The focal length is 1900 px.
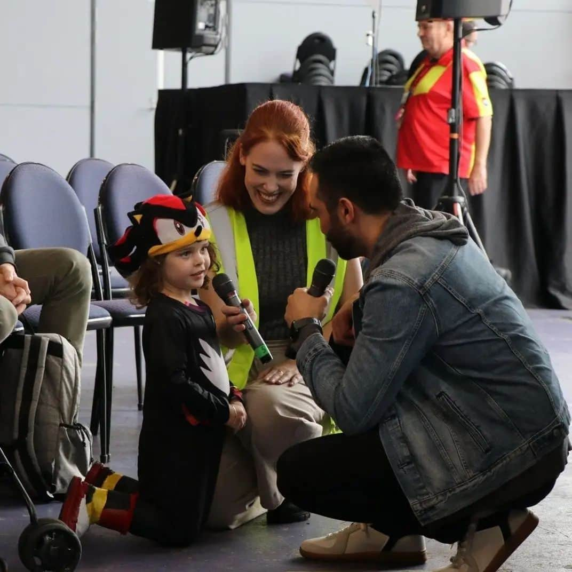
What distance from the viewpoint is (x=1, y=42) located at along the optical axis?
47.8 feet

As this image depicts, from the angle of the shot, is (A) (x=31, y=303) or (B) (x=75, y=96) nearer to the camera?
(A) (x=31, y=303)

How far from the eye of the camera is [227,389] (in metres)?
4.36

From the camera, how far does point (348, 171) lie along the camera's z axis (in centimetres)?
347

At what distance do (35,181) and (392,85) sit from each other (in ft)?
25.1

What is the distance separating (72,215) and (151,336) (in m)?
2.14

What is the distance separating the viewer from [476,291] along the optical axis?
11.2ft

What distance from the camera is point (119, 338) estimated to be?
30.9ft

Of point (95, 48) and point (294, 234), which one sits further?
point (95, 48)

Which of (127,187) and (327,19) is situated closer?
(127,187)

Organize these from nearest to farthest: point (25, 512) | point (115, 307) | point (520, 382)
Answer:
point (520, 382) < point (25, 512) < point (115, 307)

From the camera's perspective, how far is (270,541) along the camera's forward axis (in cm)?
431

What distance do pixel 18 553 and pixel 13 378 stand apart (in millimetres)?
848

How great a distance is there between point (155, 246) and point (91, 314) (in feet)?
4.15

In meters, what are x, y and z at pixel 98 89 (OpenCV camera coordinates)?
(-1.47, -1.54, 14.89)

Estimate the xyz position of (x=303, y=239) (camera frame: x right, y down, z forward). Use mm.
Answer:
(45, -119, 4822)

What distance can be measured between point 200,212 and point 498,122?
6.93m

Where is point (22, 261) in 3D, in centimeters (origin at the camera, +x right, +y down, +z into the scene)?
(-71, -7, 510)

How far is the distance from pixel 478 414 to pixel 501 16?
5889 millimetres

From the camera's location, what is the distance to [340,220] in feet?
11.6

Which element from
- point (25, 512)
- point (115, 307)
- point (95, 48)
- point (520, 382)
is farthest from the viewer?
point (95, 48)

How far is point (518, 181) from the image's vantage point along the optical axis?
1117 cm

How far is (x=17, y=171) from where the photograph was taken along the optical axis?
6072 millimetres
